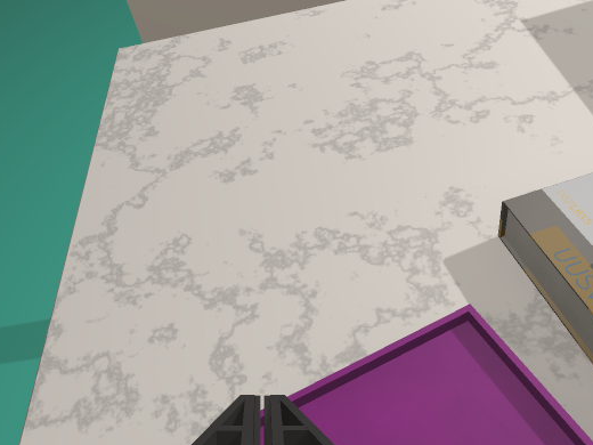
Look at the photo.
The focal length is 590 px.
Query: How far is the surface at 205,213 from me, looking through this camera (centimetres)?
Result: Approximately 33.1 centimetres.
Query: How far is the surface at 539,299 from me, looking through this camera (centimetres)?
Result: Approximately 25.9 centimetres.
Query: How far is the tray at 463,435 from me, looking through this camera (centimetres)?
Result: Approximately 22.1 centimetres.
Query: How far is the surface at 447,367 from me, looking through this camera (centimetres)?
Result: Approximately 24.1 centimetres.
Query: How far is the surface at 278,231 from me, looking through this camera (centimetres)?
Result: Approximately 31.2 centimetres.
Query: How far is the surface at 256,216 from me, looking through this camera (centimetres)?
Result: Approximately 32.3 centimetres.
